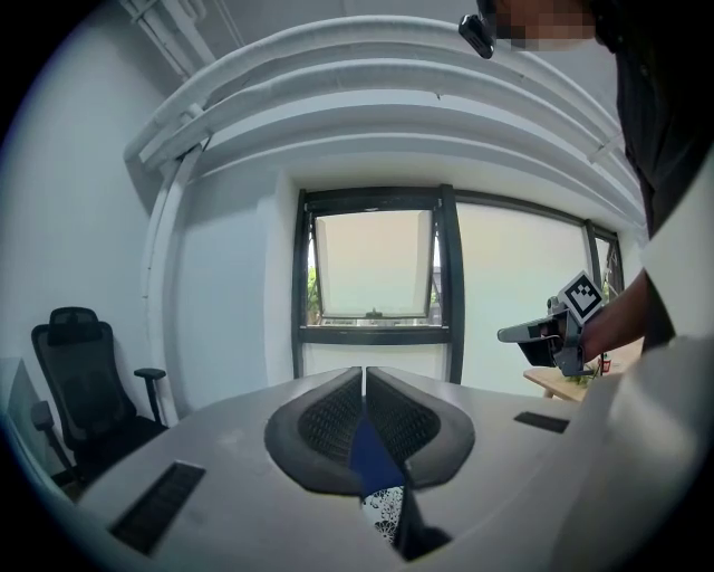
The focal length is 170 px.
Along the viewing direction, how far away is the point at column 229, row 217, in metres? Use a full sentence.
In camera coordinates, the point at column 229, row 217 has a depth of 0.731 metres.
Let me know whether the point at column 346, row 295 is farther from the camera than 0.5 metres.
Yes
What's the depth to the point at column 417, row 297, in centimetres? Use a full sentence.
The depth of the point at column 417, row 297 is 110.3 centimetres.
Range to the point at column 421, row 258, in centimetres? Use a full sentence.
The point at column 421, row 258 lies at roughly 107.9 centimetres from the camera.
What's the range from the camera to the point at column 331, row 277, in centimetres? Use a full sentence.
Measured from the camera, the point at column 331, row 277 is 115.2 centimetres away.
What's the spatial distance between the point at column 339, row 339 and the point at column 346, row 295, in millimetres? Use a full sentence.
A straight line from the point at column 339, row 339 to the point at column 346, row 295 would be 335 millimetres long.
